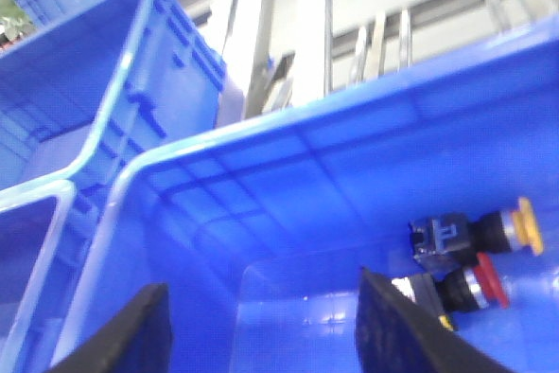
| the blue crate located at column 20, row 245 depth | 46.4 cm |
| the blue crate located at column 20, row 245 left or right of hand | left |
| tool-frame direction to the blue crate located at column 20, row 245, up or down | down |
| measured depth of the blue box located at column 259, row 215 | 37.6 cm |
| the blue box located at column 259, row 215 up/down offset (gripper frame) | 8.4 cm down |
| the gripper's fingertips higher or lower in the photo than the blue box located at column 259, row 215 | lower |
